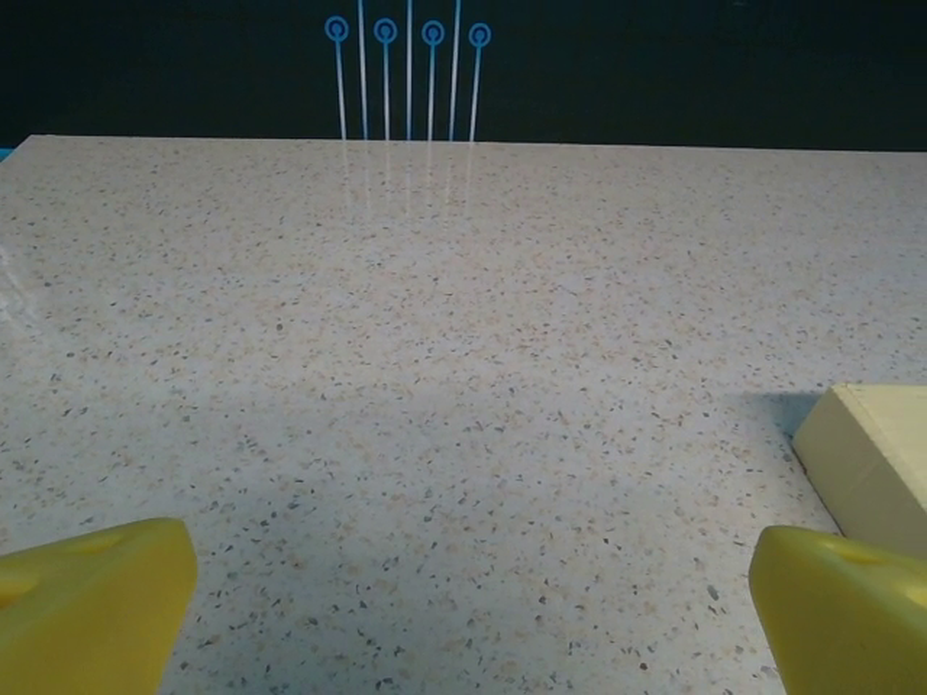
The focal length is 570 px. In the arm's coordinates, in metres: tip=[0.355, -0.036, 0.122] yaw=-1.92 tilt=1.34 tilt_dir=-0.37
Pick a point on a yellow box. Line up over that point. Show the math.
Yellow box: at (877, 461)
Where the gripper would land: below the picture
Gap right in the picture ~ 0.161 m
Gap up in the picture ~ 0.086 m
Picture right, in the arm's axes = (cos(yaw), sin(yaw)) = (cos(-1.92), sin(-1.92)) = (-0.342, -0.940)
Picture up, in the arm's axes = (-sin(yaw), cos(yaw)) = (0.940, -0.342)
Move = gap right * picture right + gap up * picture up = 0.161 * (-0.342, -0.940) + 0.086 * (0.940, -0.342) = (0.026, -0.181) m
New position = tip + move = (0.355, -0.036) + (0.026, -0.181) = (0.381, -0.217) m
Distance to move = sqrt(0.026**2 + (-0.181)**2) = 0.183 m
Lined up already (within 0.02 m)? 0.183 >= 0.02, so no
